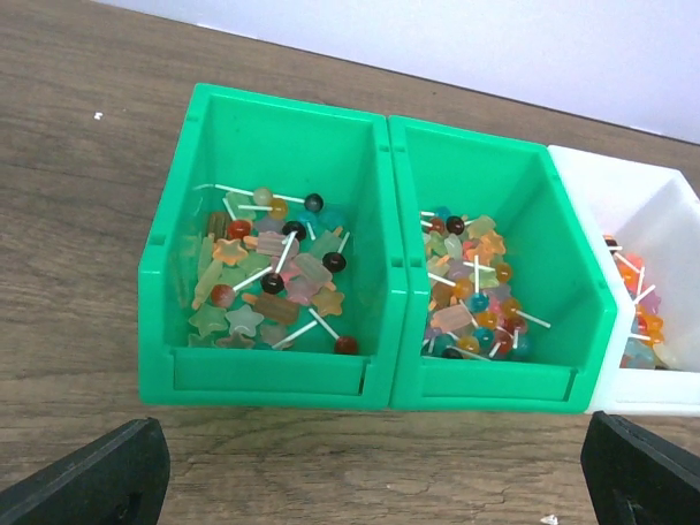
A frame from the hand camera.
Should someone behind the camera, looking the same way, grab the white bin near column 643, row 204 with their left or right hand if they want to reach across their body?
left

Say the white bin near column 643, row 204 is blown rightward. Does it drift toward the edge or the middle of the image?
the edge

To set a cup down right next to the green plastic tray near column 474, row 173, which side of the image should it go on, right or left?
right

